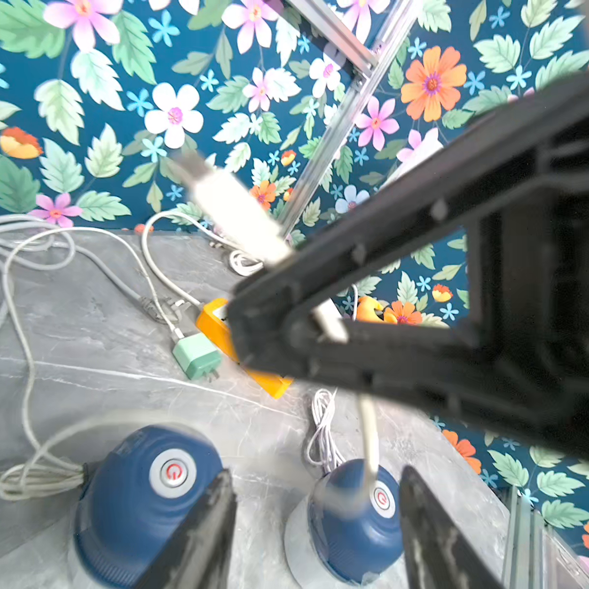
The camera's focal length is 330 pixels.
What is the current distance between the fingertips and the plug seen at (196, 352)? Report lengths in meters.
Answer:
0.349 m
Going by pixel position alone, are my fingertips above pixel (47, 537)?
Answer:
yes
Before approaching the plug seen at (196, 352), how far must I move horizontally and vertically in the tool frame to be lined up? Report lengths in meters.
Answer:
0.156 m left / 0.154 m down
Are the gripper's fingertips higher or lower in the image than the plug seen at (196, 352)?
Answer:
lower
